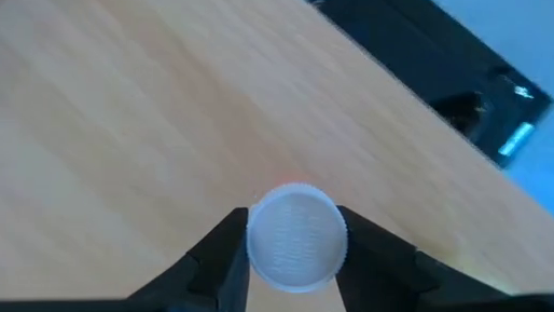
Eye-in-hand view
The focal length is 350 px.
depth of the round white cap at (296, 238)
89 mm
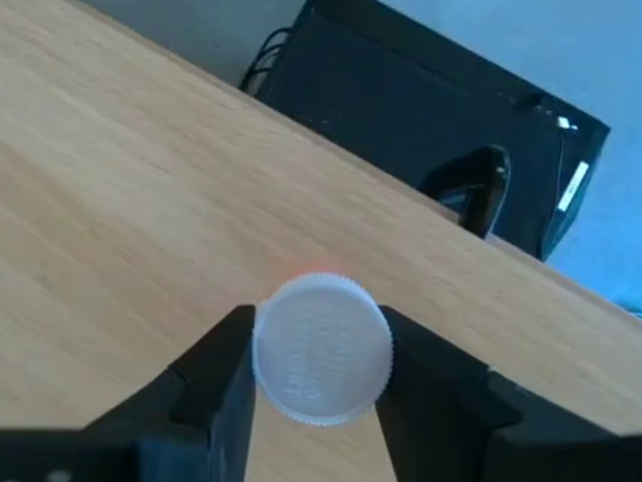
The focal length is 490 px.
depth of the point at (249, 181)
153 mm
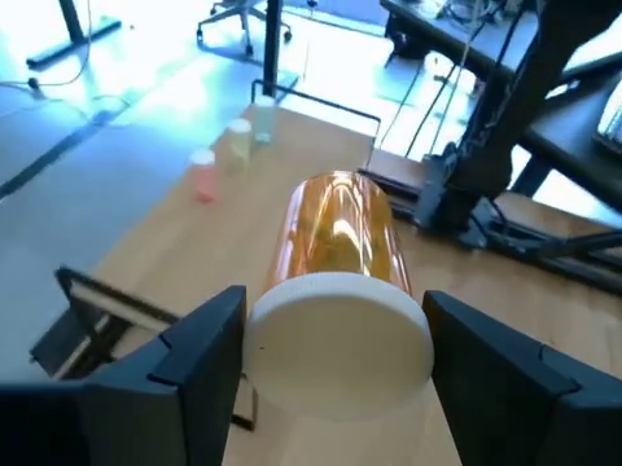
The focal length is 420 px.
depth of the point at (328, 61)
2836 mm
